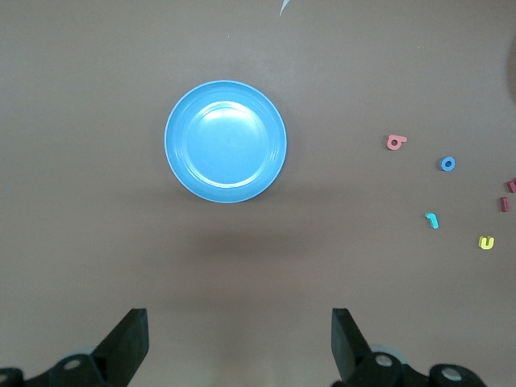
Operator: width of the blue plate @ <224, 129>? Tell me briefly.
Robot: About 19.7 cm.
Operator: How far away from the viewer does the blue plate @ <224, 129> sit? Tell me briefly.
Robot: Close to 51.8 cm.
